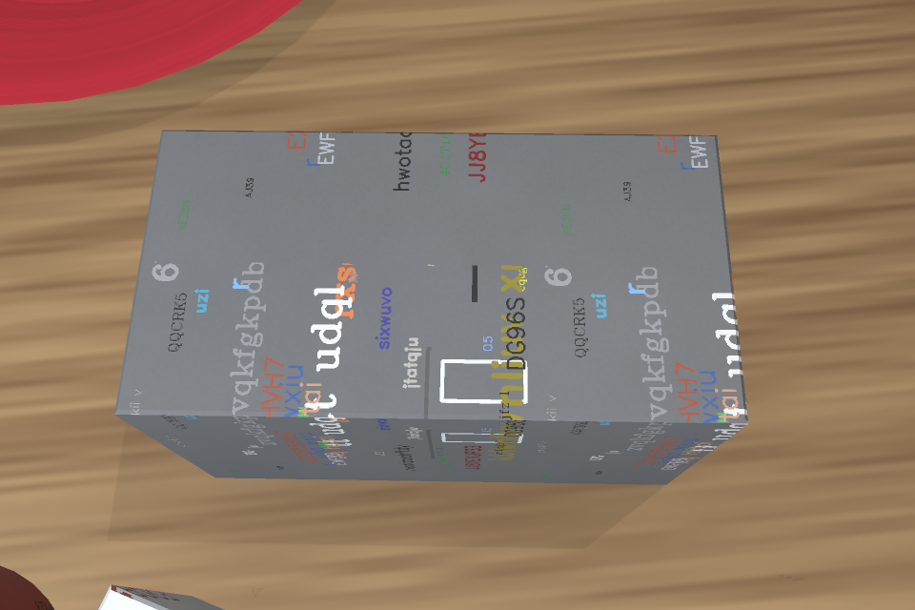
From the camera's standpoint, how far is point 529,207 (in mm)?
178

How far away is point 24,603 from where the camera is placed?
0.200 meters

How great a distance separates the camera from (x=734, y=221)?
25.8 cm

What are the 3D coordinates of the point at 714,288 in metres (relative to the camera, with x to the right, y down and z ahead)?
(0.052, -0.003, 0.171)

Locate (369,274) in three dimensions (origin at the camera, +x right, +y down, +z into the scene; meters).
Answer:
(-0.018, -0.006, 0.173)

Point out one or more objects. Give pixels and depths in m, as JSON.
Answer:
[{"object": "box", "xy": [436, 307], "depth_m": 0.170}]

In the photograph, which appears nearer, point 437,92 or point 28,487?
point 28,487

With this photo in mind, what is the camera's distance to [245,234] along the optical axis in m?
0.177

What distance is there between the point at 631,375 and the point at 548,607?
8.4 centimetres

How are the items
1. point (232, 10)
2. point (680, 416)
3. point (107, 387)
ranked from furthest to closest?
point (232, 10) → point (107, 387) → point (680, 416)

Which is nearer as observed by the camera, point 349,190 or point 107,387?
point 349,190

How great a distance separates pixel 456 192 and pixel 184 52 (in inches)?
5.05

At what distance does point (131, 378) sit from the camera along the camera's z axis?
166mm

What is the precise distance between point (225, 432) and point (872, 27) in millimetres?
246

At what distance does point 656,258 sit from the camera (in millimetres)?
174

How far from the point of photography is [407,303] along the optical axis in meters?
0.171

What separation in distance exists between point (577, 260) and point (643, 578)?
3.77 inches

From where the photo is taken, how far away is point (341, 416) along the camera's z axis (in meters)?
0.163
